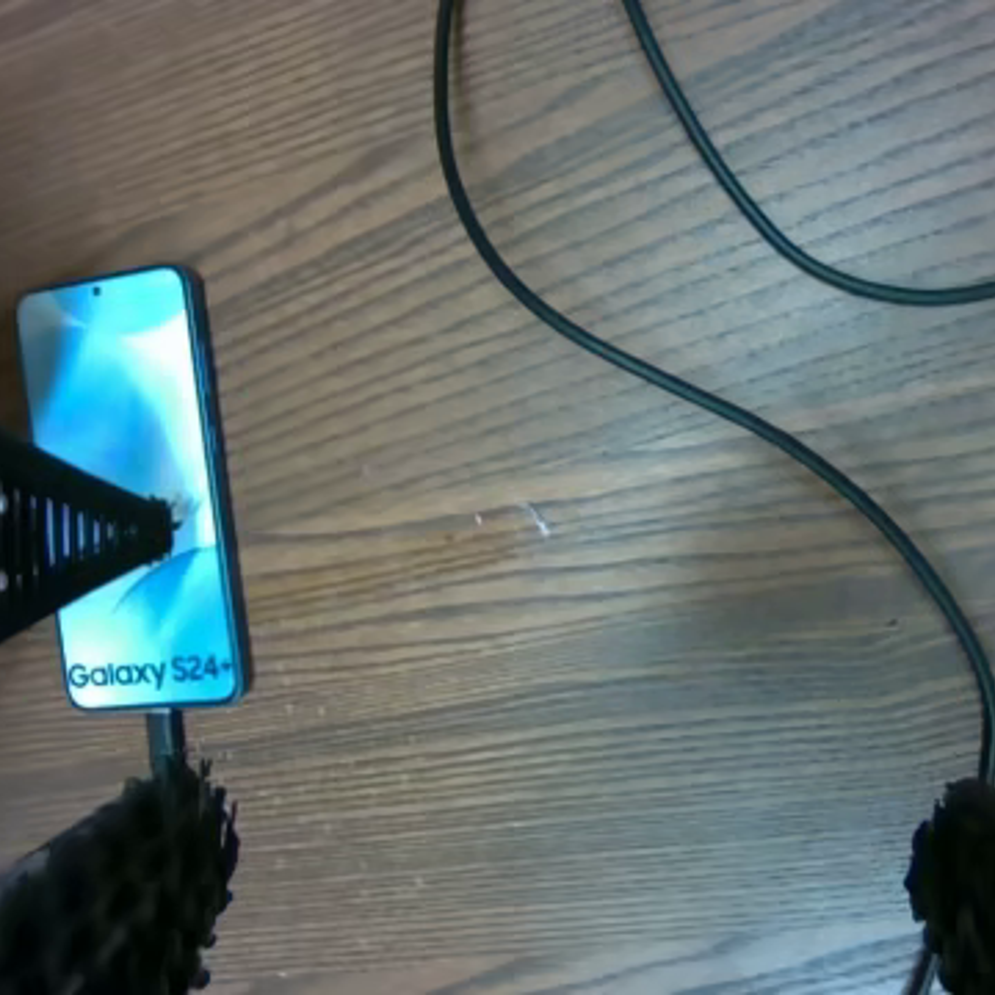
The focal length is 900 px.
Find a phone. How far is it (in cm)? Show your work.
Position in the image: (114, 330)
Endpoints: (106, 278), (162, 706)
Apparent size = √((162 - 106)² + (706 - 278)²) = 432 px
Physical size ≈ 15.6 cm
Distance = focal length × physical size / apparent size = 900 × 15.6 / 432 = 32.5 cm
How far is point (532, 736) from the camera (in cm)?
30.4
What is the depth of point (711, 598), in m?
0.288
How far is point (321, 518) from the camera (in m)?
0.316
